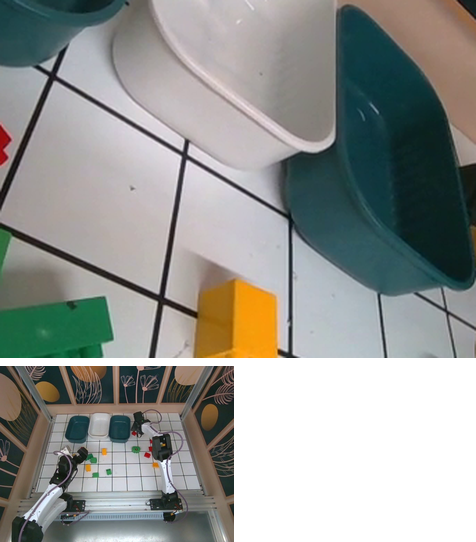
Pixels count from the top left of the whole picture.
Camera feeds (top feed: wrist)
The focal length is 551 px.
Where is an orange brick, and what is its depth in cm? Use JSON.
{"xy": [238, 327], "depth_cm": 28.0}
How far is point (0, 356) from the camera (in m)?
0.200
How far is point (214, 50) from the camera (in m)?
0.441
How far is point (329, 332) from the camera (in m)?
0.371
